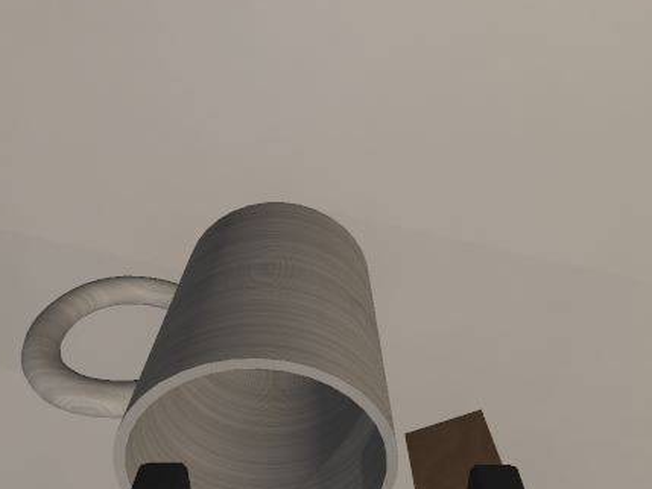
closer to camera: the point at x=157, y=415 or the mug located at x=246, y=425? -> The point at x=157, y=415, I think.
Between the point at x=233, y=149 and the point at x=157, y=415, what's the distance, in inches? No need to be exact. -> I'd say 4 in.
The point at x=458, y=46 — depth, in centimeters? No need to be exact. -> Estimated at 18 cm.
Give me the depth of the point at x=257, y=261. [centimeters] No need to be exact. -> Close to 17 cm.
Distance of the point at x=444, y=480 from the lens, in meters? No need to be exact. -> Around 0.24 m.
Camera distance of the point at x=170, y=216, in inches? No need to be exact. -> Roughly 8 in.
